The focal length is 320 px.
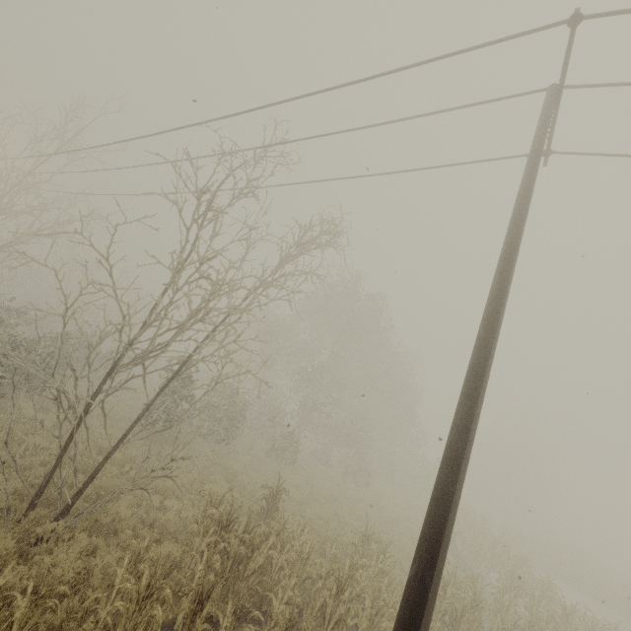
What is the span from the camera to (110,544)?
7008mm

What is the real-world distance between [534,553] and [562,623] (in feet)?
60.9

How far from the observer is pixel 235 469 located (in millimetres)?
14875

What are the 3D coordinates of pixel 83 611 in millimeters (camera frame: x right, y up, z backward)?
(-3852, -4915, -5234)

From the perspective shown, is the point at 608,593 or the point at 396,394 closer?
the point at 608,593

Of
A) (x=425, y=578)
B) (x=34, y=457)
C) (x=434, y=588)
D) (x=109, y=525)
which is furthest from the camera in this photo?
(x=34, y=457)

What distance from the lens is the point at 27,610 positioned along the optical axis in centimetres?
421

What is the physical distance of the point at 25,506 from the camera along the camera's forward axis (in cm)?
714

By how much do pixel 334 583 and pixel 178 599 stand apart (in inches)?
129

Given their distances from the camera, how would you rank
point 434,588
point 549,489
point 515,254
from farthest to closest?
point 549,489 → point 434,588 → point 515,254

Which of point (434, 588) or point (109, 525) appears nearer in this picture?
point (434, 588)

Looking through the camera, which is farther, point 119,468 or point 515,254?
point 119,468

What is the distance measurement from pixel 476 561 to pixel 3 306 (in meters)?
30.8

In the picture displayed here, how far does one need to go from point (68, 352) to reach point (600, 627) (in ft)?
94.9

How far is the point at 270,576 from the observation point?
794 cm

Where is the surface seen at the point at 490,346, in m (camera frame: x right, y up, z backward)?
(2.58, -0.46, -4.65)

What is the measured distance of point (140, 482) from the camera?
10.5 m

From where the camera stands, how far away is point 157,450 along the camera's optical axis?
13898 millimetres

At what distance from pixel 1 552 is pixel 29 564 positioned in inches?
27.5

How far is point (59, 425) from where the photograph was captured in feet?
23.2
